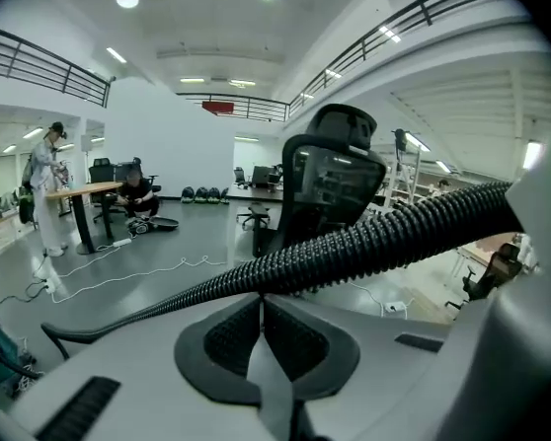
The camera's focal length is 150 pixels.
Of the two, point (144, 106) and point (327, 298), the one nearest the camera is point (327, 298).
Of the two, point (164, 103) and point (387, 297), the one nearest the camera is point (387, 297).
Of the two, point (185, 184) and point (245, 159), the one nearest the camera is point (185, 184).
